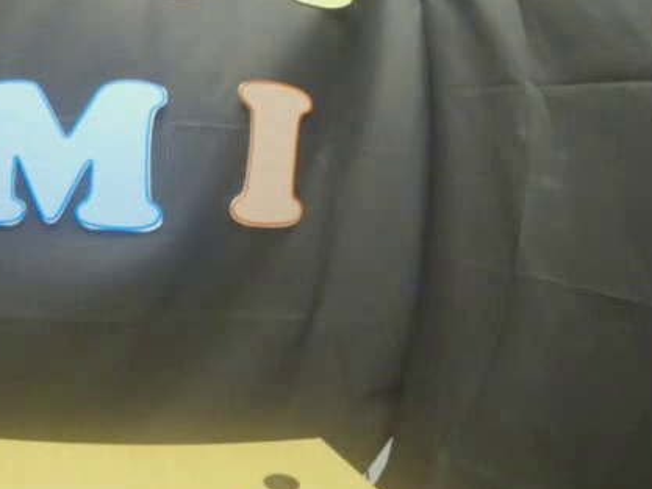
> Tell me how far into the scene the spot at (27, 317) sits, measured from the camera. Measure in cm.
Depth: 67.4 centimetres.
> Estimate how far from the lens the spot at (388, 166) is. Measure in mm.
994 millimetres, roughly.
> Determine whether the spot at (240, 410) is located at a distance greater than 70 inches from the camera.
No
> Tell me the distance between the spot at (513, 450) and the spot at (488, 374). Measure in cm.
About 16.6 centimetres apart.
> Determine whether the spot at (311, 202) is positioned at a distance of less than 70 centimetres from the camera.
No
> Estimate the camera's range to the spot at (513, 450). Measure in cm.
Maybe 84.1 centimetres.
